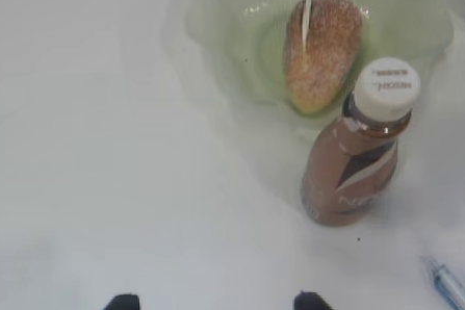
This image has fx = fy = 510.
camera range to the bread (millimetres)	407
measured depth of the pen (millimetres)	379
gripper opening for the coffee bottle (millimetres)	49
